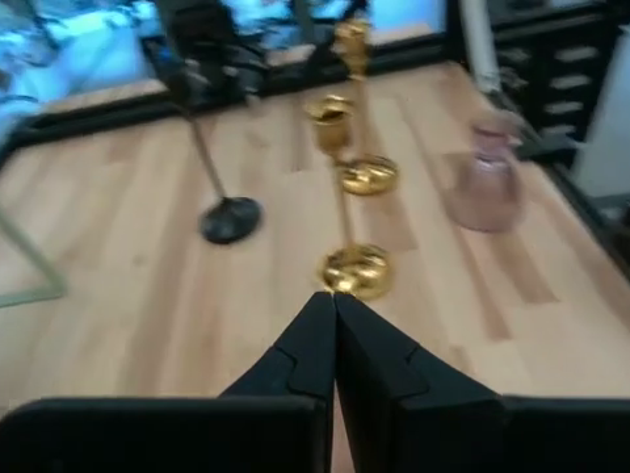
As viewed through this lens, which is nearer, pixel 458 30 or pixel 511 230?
pixel 511 230

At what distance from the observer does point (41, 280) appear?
0.453 meters

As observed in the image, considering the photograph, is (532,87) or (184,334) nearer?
(184,334)

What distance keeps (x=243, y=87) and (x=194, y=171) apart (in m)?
0.192

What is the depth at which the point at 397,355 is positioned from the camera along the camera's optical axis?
72mm

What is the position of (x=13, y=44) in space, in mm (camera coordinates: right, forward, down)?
(-2969, 4028, -1896)

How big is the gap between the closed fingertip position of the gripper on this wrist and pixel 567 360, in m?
0.264

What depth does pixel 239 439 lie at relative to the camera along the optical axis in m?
0.035

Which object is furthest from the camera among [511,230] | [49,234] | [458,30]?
[458,30]

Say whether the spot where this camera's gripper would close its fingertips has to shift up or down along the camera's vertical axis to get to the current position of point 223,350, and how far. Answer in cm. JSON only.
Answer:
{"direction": "down", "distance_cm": 7.5}

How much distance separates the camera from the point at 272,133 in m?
0.602

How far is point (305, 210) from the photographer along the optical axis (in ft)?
1.523

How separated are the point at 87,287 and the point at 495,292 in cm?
39.4

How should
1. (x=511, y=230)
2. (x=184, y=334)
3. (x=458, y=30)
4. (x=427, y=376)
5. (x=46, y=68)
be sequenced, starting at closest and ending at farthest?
(x=427, y=376) → (x=184, y=334) → (x=511, y=230) → (x=458, y=30) → (x=46, y=68)

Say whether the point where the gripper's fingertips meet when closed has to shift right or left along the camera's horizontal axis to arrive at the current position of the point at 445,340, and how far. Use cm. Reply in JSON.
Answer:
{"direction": "right", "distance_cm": 9.4}

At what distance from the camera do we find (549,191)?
425 millimetres

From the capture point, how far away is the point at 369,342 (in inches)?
3.02

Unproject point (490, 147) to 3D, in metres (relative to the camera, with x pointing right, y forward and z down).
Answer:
(0.147, 0.365, -0.075)

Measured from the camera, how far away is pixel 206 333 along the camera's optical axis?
36.6cm

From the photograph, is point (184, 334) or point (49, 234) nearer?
point (184, 334)

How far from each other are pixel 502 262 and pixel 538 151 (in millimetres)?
159

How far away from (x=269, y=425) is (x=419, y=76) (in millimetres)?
688

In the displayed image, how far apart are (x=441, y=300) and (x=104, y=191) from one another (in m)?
0.462

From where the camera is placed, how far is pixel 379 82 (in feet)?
2.166

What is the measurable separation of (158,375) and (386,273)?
21.0cm

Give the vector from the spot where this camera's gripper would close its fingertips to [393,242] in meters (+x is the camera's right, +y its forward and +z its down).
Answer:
(0.069, 0.300, -0.015)

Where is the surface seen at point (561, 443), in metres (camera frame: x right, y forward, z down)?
(0.021, 0.037, 0.018)
